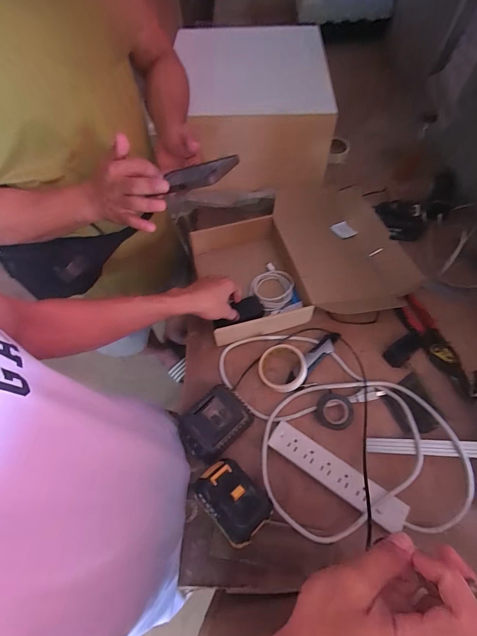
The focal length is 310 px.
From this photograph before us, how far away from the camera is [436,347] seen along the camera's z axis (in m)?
0.615

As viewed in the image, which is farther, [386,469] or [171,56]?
[171,56]

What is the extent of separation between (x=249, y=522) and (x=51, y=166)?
67.9 centimetres

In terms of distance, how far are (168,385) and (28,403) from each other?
50.65 inches

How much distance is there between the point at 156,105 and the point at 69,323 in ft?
1.913

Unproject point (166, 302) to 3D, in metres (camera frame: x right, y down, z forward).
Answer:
(-0.116, -0.024, 0.506)

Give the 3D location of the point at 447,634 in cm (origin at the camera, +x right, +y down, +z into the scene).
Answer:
(12.5, 18.9, 18.2)

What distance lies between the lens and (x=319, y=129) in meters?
0.732

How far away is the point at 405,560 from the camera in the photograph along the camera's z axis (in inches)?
9.32

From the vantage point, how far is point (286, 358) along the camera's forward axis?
0.624m

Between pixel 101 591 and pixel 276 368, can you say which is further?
pixel 276 368

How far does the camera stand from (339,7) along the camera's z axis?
136.2 cm

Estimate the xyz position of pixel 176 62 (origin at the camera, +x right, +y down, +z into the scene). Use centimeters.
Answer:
(-12.8, -52.9, 65.6)

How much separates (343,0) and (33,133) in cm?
148.3

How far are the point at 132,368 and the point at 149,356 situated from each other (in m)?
0.095

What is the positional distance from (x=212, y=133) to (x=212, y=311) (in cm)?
45.8

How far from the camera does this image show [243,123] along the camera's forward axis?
69.6cm

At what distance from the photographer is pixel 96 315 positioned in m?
0.456

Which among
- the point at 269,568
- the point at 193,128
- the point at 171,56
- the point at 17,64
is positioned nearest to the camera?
the point at 269,568

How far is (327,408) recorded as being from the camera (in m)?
0.582

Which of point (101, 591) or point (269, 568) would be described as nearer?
point (101, 591)

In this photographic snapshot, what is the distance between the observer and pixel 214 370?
2.135 ft

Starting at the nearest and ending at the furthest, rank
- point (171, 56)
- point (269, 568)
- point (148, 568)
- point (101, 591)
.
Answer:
1. point (101, 591)
2. point (148, 568)
3. point (269, 568)
4. point (171, 56)
